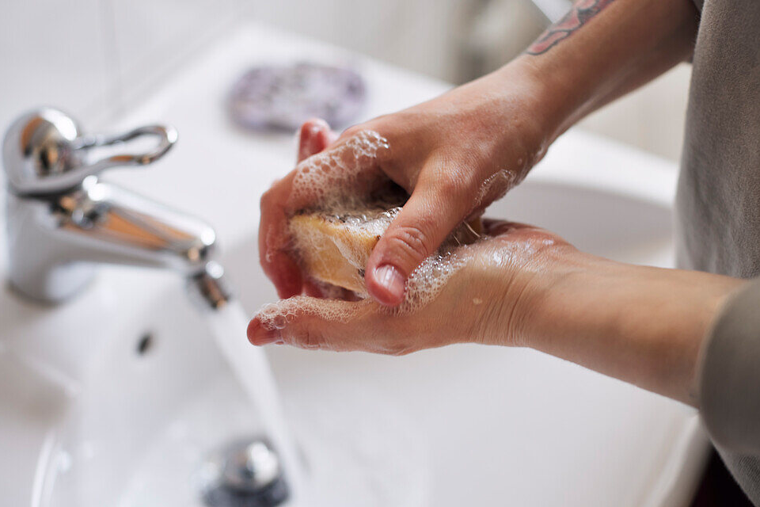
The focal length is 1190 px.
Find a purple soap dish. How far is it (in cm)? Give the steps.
Location: (296, 96)
Opposite edges: (228, 101), (366, 90)
Span in pixels = sqrt((366 - 228)**2 + (101 - 90)**2) = 138 px
Physical span ~ 11.0 cm
Distance = focal length * physical span / span in pixels = 1190 * 11.0 / 138 = 94.9 cm
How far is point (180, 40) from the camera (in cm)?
97.3
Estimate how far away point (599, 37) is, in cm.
65.7
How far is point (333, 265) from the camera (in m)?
0.635
